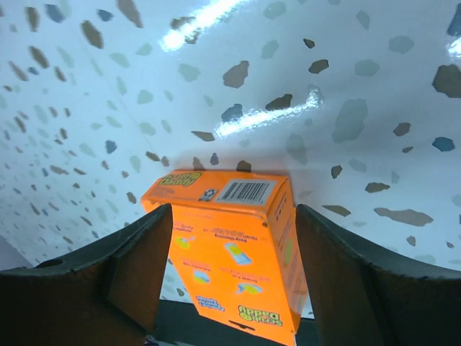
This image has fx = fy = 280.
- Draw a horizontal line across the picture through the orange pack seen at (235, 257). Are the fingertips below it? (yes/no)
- No.
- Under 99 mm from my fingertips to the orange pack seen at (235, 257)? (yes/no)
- Yes.
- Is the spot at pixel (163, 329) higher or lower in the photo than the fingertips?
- Lower.
